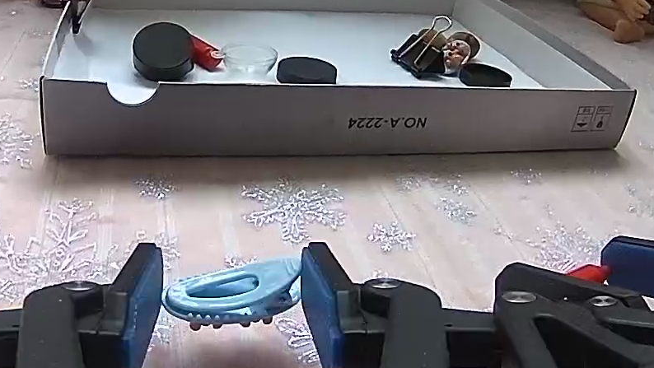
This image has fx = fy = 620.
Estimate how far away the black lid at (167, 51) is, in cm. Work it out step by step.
Physical size ≈ 3.2 cm
Edges: (132, 51), (192, 51)
Size in pixels = 192 - 132 = 60 px
Distance = focal length · physical size / size in pixels = 620 · 3.2 / 60 = 33.1 cm
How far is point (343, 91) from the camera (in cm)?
25.1
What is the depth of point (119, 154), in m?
0.252
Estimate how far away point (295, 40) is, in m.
0.401
